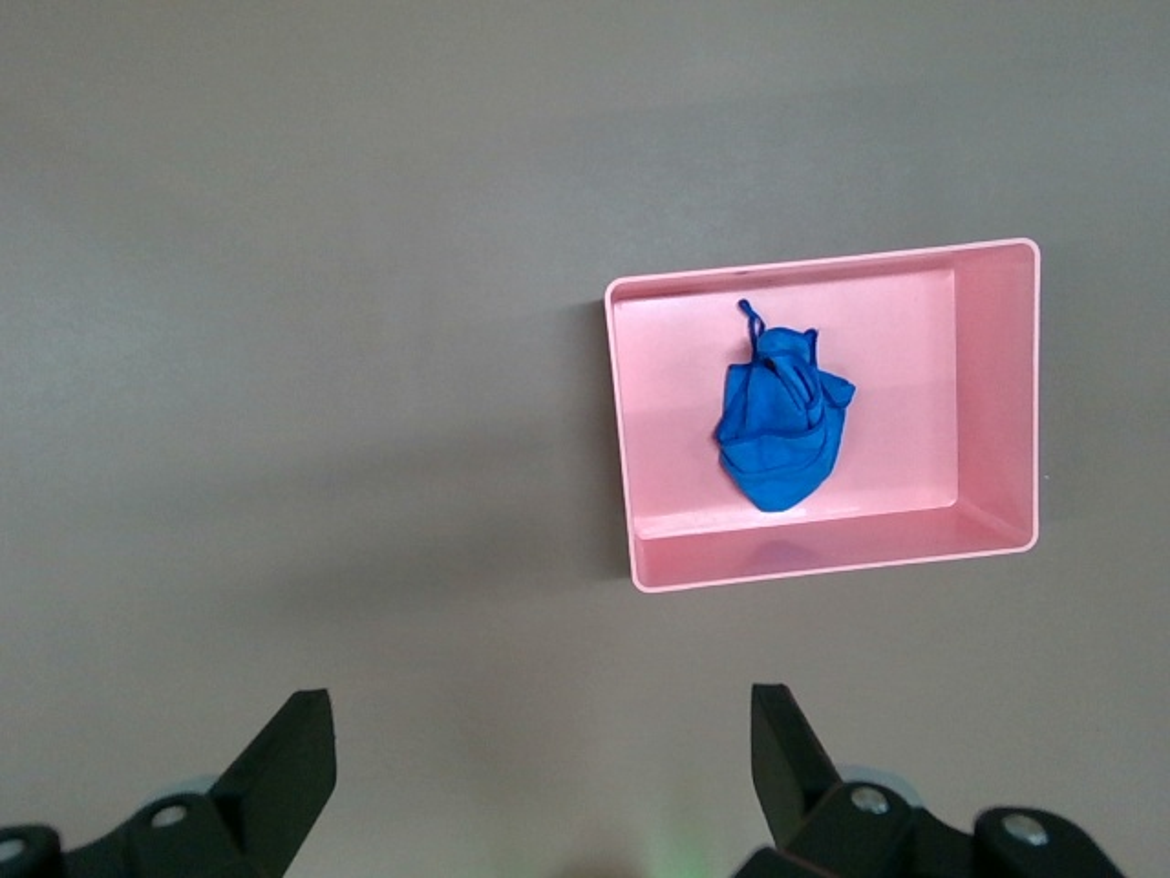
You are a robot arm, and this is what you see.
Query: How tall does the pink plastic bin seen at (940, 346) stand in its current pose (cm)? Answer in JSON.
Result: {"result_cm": 8.4}
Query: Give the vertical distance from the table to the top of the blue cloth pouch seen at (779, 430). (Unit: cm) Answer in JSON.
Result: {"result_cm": 3.6}
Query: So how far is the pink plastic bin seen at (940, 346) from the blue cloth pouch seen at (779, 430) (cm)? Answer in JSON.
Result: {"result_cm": 16.6}
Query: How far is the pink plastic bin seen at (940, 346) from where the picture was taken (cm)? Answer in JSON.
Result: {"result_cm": 62.1}
